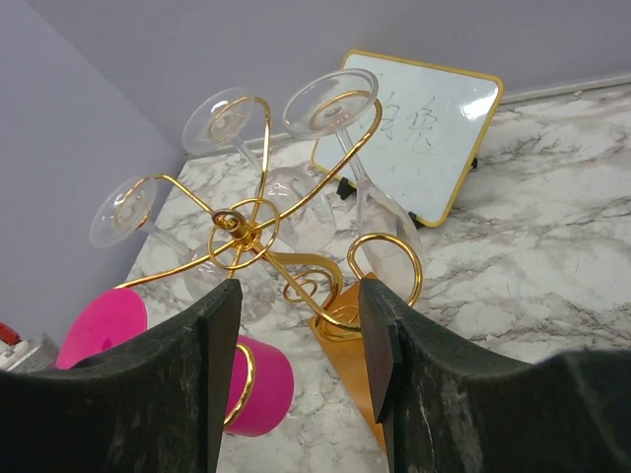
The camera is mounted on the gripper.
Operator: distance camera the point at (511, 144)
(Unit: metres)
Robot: 0.597 m
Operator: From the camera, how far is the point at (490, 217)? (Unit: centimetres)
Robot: 54.7 cm
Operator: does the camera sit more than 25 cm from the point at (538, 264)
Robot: Yes
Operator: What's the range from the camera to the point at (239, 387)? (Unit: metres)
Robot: 0.294 m
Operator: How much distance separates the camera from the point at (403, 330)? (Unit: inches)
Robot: 3.6 in
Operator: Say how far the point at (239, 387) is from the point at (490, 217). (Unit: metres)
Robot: 0.421 m
